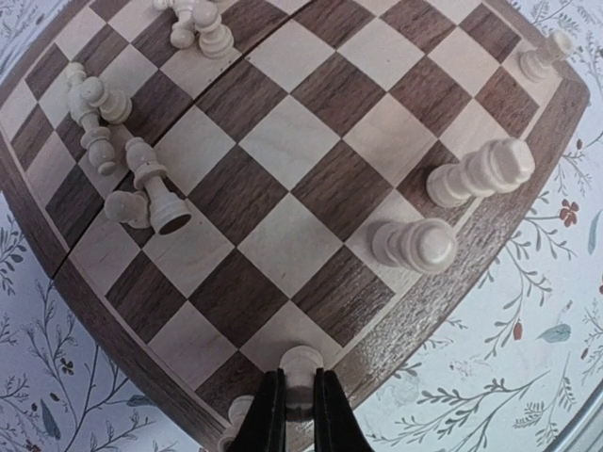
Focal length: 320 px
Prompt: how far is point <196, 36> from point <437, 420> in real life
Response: Best guess: 23.5 centimetres.

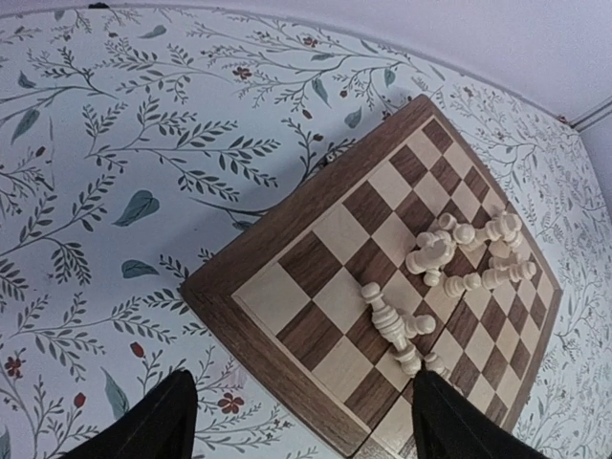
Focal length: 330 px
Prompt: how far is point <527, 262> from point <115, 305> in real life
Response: Best guess: 28.6 centimetres.

